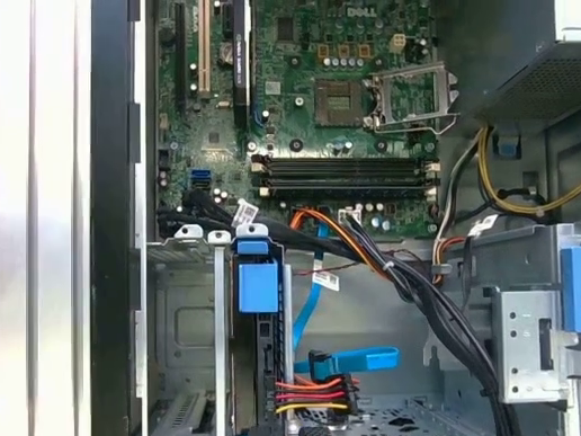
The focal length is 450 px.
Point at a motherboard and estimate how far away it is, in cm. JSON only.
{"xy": [298, 104], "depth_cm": 38.7}
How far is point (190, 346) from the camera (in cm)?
39.2
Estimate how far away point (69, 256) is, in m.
0.395
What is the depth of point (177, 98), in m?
0.383
